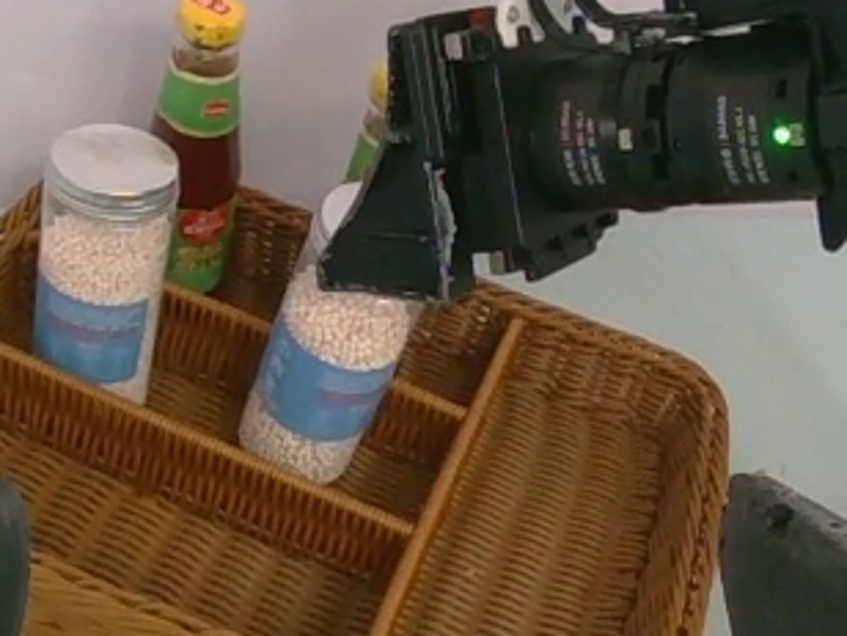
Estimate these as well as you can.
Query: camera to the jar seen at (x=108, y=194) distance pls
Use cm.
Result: 50.5 centimeters
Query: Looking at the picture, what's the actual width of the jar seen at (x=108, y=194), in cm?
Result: 5.6 centimeters
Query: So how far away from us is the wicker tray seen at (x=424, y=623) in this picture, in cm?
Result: 55.8 centimeters
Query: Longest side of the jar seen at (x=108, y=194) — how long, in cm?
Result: 12.0 centimeters
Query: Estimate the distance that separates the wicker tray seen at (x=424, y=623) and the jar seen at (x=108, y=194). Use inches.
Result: 9.6 inches
